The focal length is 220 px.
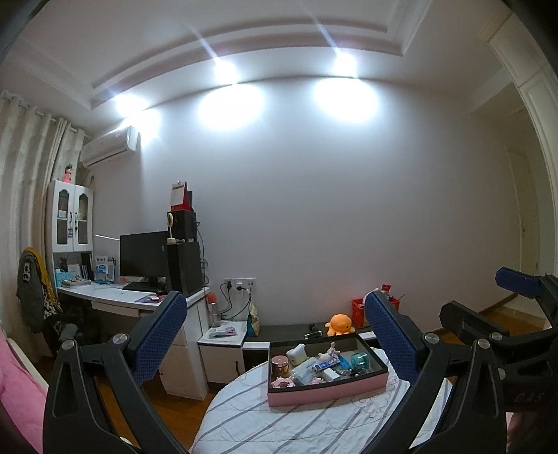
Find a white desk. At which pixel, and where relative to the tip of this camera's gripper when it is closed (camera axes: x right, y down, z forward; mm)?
[122, 297], offset (-1076, 443, 1065)

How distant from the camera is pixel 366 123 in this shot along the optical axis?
1593mm

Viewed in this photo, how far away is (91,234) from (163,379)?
67.13 inches

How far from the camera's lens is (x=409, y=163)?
1553 millimetres

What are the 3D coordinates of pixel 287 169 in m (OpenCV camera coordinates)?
(0.107, -0.465, 1.610)

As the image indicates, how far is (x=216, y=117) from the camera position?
167.9cm

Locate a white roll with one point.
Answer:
(297, 353)

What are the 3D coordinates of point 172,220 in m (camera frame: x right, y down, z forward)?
(-0.685, -0.064, 1.332)

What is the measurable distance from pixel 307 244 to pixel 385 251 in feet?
2.09

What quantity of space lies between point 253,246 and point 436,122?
2.23 metres

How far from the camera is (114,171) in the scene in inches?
68.74

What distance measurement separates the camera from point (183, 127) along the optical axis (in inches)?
66.86

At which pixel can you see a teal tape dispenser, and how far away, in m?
[359,360], 0.445 m

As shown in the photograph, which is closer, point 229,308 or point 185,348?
point 185,348

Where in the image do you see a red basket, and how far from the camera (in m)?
[359, 311], 1.340 m

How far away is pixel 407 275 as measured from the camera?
151.0 cm

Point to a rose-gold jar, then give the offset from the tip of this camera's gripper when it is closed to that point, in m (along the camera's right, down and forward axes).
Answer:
[280, 364], offset (0.016, 0.306, 0.339)

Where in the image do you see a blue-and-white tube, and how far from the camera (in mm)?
(326, 366), 443 mm

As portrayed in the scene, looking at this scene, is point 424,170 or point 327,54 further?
point 424,170

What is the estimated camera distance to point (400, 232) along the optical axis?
60.38 inches

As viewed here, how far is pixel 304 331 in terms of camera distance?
137.5cm

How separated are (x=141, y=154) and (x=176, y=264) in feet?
4.12

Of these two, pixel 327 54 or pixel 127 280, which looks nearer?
pixel 327 54
